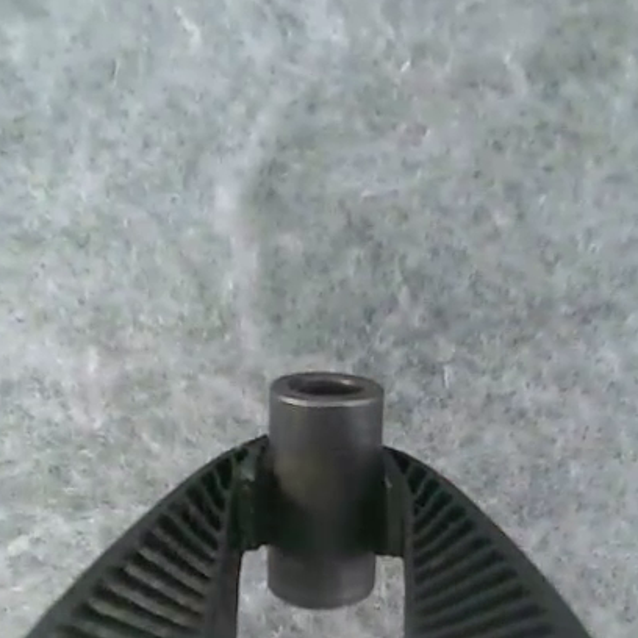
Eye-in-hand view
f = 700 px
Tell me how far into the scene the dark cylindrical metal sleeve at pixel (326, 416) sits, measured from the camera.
Approx. 11.5 cm.
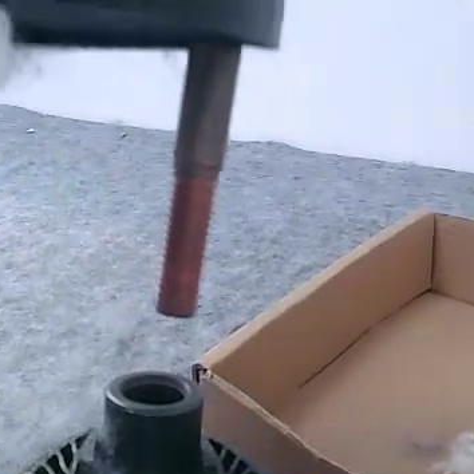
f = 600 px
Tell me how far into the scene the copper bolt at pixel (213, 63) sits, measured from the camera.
Approx. 10.1 cm.
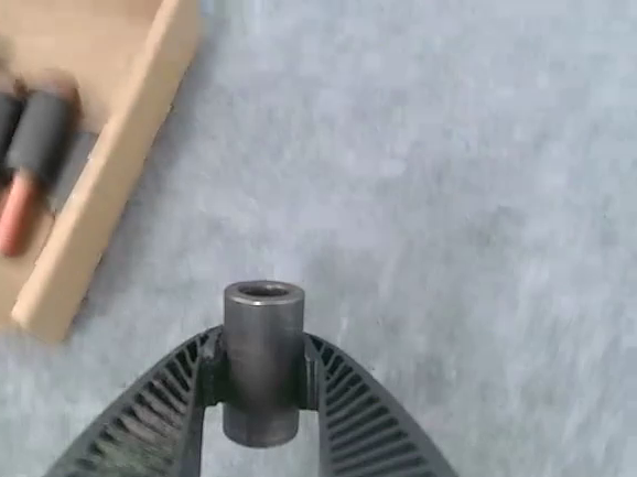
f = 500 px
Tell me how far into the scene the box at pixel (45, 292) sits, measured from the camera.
Approx. 15.5 cm.
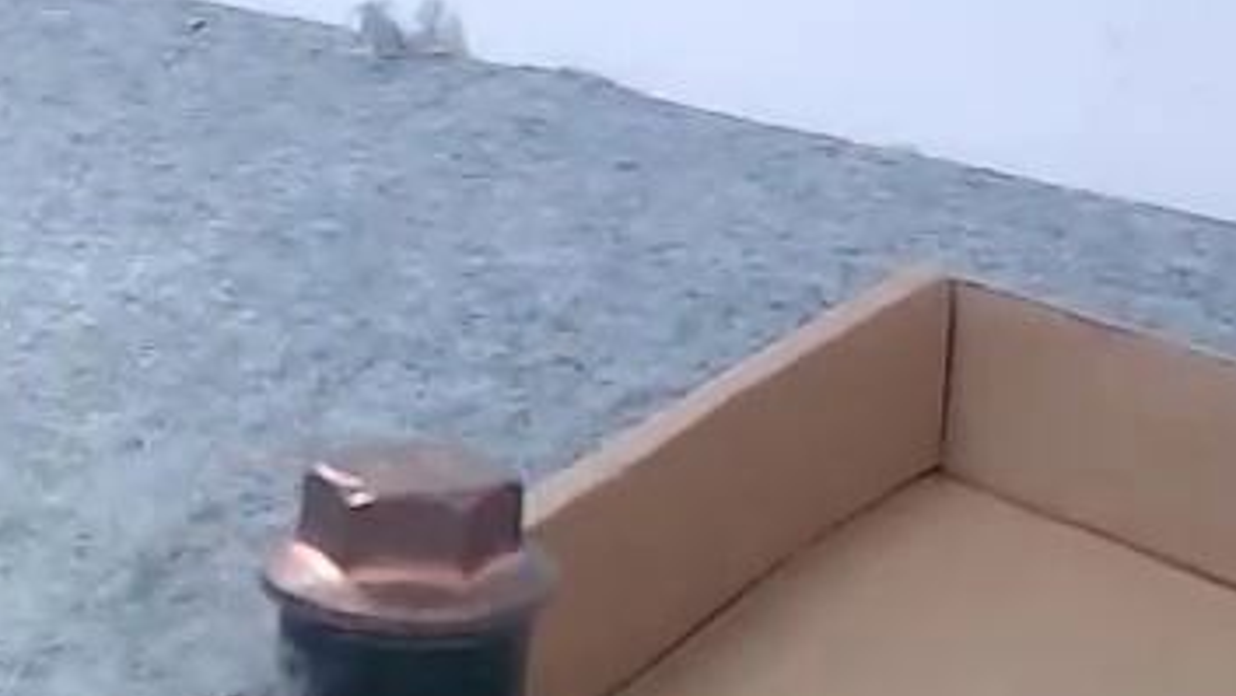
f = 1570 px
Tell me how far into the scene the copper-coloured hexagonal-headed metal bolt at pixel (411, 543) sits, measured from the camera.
Approx. 10.5 cm.
